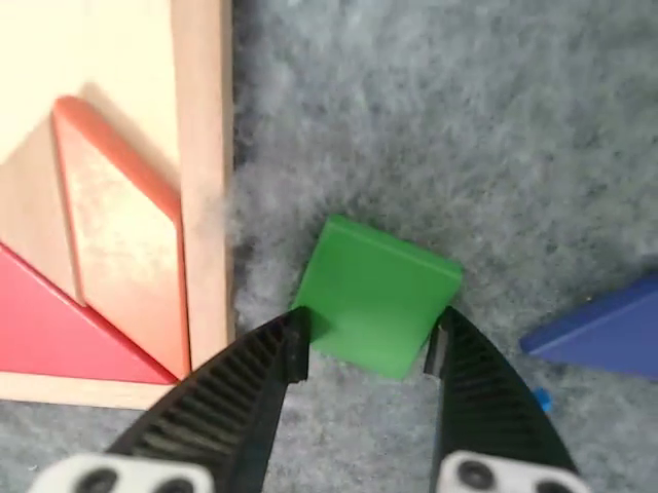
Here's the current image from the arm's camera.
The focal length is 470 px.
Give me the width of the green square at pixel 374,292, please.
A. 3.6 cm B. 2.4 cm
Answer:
A
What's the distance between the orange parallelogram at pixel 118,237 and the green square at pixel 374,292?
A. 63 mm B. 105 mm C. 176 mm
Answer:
A
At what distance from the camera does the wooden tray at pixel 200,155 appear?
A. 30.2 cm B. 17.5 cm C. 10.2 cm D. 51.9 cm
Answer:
C
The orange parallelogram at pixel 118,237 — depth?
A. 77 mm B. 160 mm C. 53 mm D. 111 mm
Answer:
D
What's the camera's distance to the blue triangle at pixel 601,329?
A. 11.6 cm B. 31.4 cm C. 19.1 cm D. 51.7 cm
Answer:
A
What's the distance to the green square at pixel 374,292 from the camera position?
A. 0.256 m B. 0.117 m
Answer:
B
